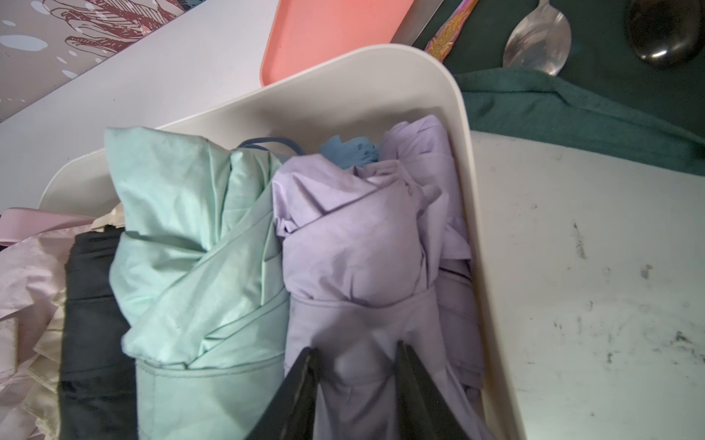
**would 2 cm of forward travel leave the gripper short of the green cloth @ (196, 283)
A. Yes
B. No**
B.

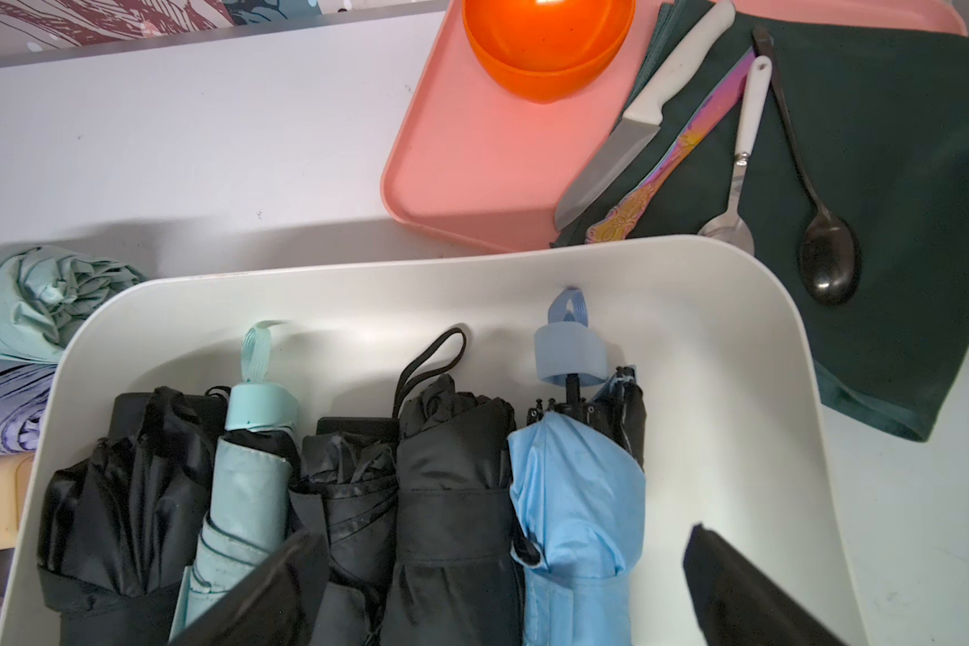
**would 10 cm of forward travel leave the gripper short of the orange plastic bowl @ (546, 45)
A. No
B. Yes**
B.

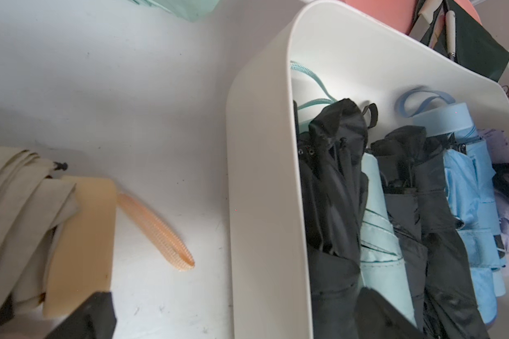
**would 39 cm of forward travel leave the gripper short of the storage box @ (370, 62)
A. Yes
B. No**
B.

